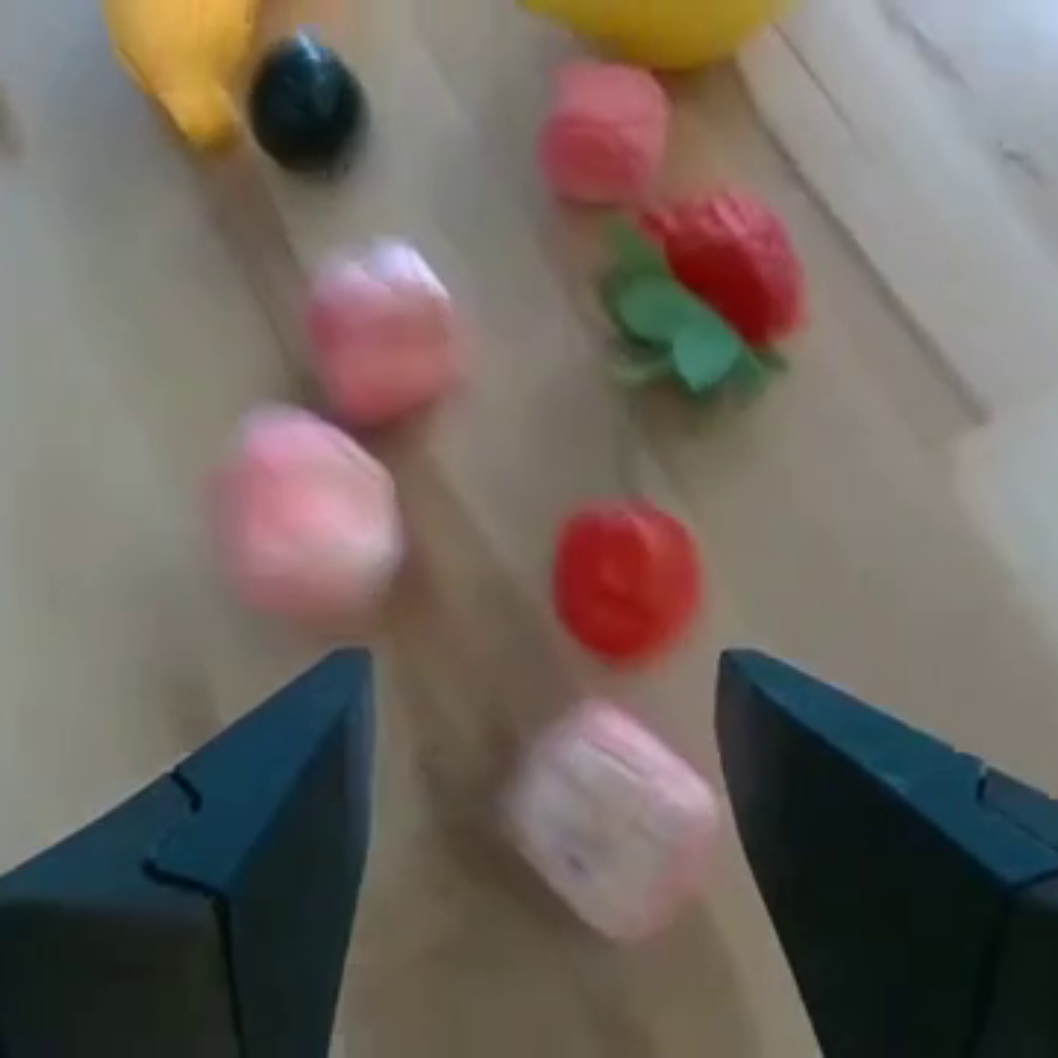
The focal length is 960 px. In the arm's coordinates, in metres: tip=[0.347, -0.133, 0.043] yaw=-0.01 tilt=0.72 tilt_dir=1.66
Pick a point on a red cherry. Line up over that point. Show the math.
Red cherry: pixel (624, 577)
Going straight down, the gripper lands at: (572, 726)
Error right in the picture ≈ 0.009 m
Error up in the picture ≈ 0.023 m
Picture right, in the arm's axes = (cos(yaw), sin(yaw)) = (cos(-0.01), sin(-0.01)) = (1.000, -0.010)
Picture up, in the arm's axes = (-sin(yaw), cos(yaw)) = (0.010, 1.000)
Move = error right · picture right + error up · picture up = 0.009 · (1.000, -0.010) + 0.023 · (0.010, 1.000) = (0.009, 0.023) m
Goal = tip + move = (0.347, -0.133) + (0.009, 0.023) = (0.356, -0.110) m
Distance to move = √(0.009² + 0.023²) = 0.025 m
Lined up before the move (within 0.02 m)? 0.025 ≥ 0.02, so no
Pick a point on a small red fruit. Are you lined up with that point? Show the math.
Small red fruit: pixel (715, 230)
Going straight down, the gripper lands at: (572, 726)
Error right in the picture ≈ 0.025 m
Error up in the picture ≈ 0.078 m
Picture right, in the arm's axes = (cos(yaw), sin(yaw)) = (cos(-0.01), sin(-0.01)) = (1.000, -0.010)
Picture up, in the arm's axes = (-sin(yaw), cos(yaw)) = (0.010, 1.000)
Move = error right · picture right + error up · picture up = 0.025 · (1.000, -0.010) + 0.078 · (0.010, 1.000) = (0.026, 0.078) m
Goal = tip + move = (0.347, -0.133) + (0.026, 0.078) = (0.373, -0.055) m
Distance to move = √(0.026² + 0.078²) = 0.082 m
Lined up (within 0.02 m)? 0.082 ≥ 0.02, so no
